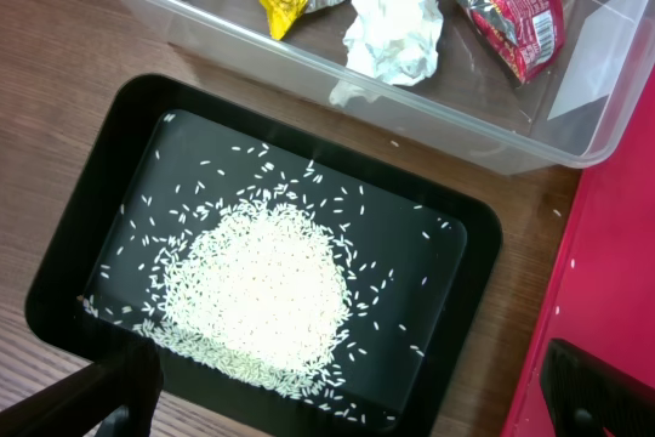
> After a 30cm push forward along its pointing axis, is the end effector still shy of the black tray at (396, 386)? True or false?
False.
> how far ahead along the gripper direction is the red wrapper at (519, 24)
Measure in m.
0.212m more.
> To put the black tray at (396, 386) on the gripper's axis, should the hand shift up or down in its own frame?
In the gripper's own frame, pointing straight at the black tray at (396, 386) requires the gripper to move down.
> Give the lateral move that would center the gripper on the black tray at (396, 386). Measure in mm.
For the black tray at (396, 386): 30mm to the right.
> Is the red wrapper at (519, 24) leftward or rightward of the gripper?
Right for the red wrapper at (519, 24).
